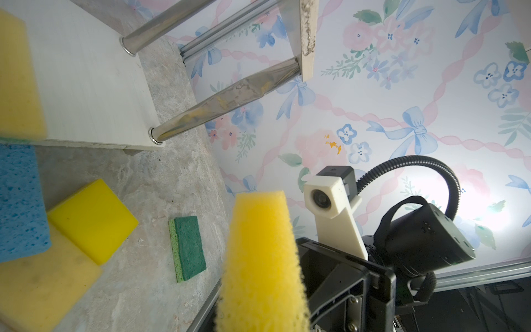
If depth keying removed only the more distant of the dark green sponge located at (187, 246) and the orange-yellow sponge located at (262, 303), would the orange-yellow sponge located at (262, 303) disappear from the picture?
No
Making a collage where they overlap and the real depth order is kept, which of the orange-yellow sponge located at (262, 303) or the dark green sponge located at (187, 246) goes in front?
The orange-yellow sponge
